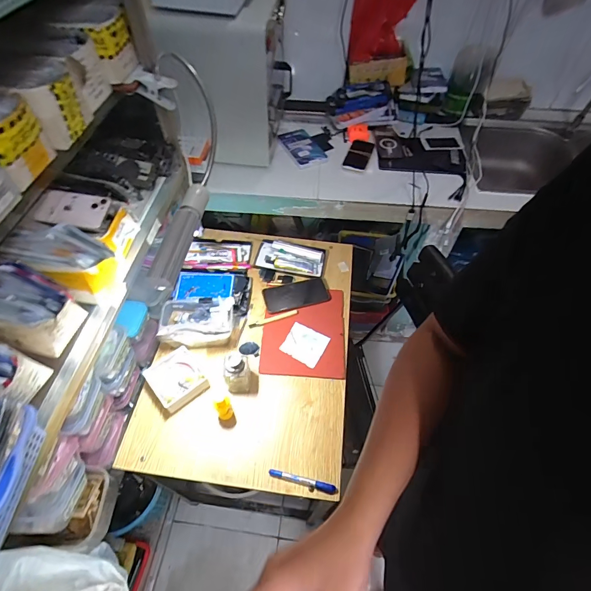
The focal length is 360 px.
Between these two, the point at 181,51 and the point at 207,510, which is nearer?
the point at 181,51

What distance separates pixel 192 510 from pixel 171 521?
0.10 m

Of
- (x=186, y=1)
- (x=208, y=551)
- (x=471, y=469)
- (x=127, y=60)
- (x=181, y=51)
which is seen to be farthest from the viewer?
(x=208, y=551)

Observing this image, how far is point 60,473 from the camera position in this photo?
0.70 meters

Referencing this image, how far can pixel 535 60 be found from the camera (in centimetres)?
101.7

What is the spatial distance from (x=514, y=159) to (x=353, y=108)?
0.53 metres

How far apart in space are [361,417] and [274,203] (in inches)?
25.77

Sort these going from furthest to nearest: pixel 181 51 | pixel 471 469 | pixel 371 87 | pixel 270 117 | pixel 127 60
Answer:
pixel 371 87
pixel 270 117
pixel 181 51
pixel 127 60
pixel 471 469

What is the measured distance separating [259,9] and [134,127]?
0.39 meters

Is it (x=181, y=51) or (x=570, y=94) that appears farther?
(x=570, y=94)

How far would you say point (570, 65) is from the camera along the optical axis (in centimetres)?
104.8

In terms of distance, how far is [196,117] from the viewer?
35.45 inches

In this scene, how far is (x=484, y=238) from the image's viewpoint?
4.460 ft

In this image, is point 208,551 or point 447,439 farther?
point 208,551

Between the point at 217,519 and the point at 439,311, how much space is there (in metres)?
1.05

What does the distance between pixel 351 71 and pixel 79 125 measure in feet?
2.46

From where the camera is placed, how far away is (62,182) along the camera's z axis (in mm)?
675

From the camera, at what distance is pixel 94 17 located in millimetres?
562

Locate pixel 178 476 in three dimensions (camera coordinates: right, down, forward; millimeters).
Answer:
(-227, 352, 702)

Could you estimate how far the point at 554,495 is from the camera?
1.284 ft

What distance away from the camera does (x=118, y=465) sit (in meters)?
0.71

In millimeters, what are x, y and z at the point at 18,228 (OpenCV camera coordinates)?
(-449, -109, 586)

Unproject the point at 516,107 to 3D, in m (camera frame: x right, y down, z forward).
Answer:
(0.656, -0.557, 1.070)
